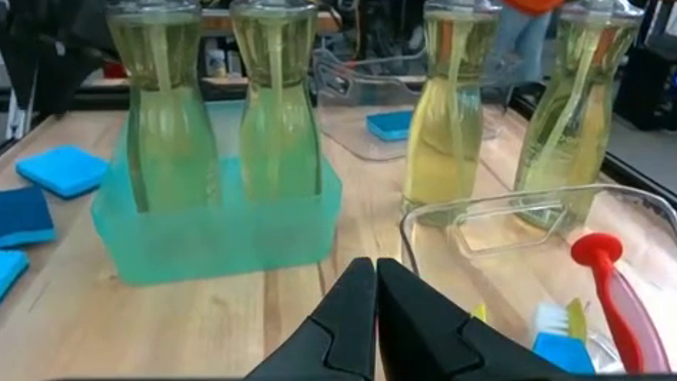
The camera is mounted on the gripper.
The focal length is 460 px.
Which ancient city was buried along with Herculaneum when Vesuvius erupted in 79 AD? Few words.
Pompeii

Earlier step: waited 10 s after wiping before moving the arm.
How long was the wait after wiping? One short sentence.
The wait was 10 s.

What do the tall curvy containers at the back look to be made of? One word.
Glass

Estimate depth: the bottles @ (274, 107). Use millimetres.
Around 346mm.

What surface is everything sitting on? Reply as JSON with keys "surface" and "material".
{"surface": "tabletop", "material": "wood"}

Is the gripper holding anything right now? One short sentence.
No, the gripper doesn't appear to be holding anything.

